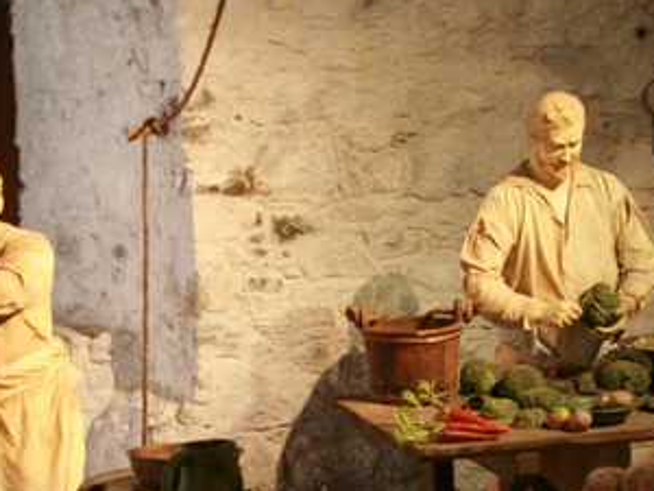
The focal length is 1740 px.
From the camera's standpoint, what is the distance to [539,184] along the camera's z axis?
23.2 feet

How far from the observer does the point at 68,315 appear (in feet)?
26.4

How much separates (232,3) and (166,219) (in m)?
0.99

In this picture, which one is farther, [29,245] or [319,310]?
[319,310]

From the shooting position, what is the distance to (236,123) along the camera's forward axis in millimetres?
7668

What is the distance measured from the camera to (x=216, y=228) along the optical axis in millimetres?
7686

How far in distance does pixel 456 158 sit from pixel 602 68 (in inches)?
33.1

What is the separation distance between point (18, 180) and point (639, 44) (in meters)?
2.99

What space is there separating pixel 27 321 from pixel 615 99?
3509 mm

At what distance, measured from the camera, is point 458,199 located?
8.02m

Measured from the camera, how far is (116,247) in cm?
793

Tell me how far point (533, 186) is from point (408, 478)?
175 cm

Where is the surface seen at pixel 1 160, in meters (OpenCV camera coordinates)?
(-1.53, -0.40, 8.26)

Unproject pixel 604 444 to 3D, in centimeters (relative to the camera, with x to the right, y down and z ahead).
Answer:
(102, 73, 636)

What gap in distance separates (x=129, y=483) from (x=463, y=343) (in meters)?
2.68

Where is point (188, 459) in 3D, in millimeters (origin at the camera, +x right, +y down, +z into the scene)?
(-341, 527, 4283)

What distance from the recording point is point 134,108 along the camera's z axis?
7786 millimetres

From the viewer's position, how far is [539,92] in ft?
26.6

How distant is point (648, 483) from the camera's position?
4563 mm

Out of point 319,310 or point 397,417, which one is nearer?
point 397,417
